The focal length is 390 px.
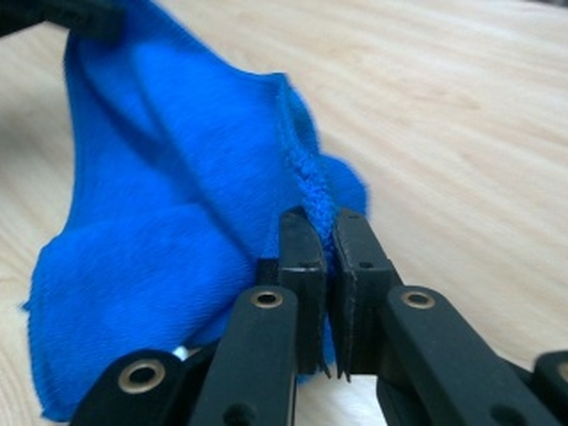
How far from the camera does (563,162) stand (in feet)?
0.722

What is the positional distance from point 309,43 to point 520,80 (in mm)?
169

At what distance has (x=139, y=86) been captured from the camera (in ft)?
0.714

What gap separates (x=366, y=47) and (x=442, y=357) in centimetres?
32.0

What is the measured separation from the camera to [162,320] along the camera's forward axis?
0.528 feet

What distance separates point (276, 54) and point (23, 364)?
0.279 metres

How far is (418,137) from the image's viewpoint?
0.799 ft

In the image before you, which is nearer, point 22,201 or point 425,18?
point 22,201

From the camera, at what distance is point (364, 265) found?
0.254ft

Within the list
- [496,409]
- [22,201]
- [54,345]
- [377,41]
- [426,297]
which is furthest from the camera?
[377,41]

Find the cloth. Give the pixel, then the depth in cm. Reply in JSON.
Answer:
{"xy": [176, 194], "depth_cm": 19.8}

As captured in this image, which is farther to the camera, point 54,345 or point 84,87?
point 84,87

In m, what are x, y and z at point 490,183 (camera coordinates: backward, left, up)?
(-0.214, -0.115, 0.016)

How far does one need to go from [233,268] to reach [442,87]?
20.9 centimetres

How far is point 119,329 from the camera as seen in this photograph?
16.0 centimetres

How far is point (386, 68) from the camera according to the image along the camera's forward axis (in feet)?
0.988

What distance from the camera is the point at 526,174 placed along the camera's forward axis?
21.6cm

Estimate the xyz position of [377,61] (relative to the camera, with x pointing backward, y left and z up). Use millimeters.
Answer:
(-309, -75, 122)
